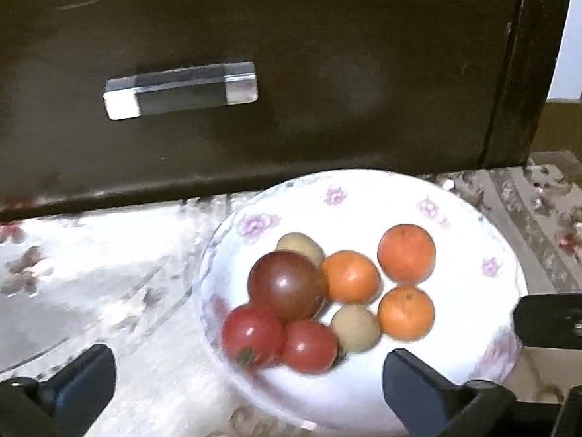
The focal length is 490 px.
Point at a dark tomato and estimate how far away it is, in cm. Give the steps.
Pixel: (285, 281)
Opposite edges: (255, 264), (321, 307)
Size in pixels = √((321 - 255)² + (307 - 264)²) = 79 px
Physical size ≈ 4.0 cm
Distance = focal length · physical size / size in pixels = 490 · 4.0 / 79 = 24.8 cm
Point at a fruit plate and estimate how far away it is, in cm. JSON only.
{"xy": [344, 208], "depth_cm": 31.2}
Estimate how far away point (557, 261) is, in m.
0.287
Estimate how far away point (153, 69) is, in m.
0.280
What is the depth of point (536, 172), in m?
0.344
